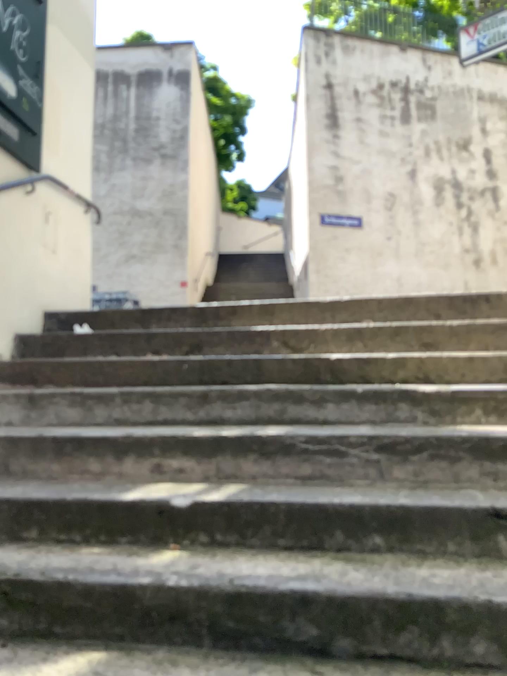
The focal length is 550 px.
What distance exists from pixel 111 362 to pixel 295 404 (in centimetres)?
111

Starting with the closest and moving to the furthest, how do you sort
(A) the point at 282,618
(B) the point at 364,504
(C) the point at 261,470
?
1. (A) the point at 282,618
2. (B) the point at 364,504
3. (C) the point at 261,470

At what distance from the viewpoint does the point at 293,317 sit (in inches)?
119

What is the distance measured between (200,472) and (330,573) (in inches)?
27.1

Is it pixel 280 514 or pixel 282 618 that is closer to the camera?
pixel 282 618

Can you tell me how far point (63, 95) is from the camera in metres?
3.88

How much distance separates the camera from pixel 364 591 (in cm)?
136

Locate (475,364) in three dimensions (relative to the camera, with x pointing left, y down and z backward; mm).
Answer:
(-989, 127, -2471)

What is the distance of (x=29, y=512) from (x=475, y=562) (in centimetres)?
140

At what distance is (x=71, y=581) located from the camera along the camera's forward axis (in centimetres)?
148

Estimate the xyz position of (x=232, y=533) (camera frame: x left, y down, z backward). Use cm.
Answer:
(7, 61, -169)

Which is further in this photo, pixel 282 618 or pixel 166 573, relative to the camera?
pixel 166 573

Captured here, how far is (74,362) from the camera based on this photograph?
2.97 meters

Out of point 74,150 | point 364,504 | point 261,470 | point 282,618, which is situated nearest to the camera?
point 282,618

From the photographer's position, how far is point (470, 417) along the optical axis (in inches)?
82.8

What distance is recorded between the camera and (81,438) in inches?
85.0

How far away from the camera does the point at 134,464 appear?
2051mm

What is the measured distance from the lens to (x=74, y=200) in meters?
3.95

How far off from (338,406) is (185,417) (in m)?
0.63

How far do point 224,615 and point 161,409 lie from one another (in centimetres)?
111

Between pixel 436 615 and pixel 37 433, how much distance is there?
5.30ft

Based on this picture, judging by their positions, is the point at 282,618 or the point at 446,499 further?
the point at 446,499

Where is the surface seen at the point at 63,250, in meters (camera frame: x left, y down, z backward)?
(1.32, -0.59, -3.81)
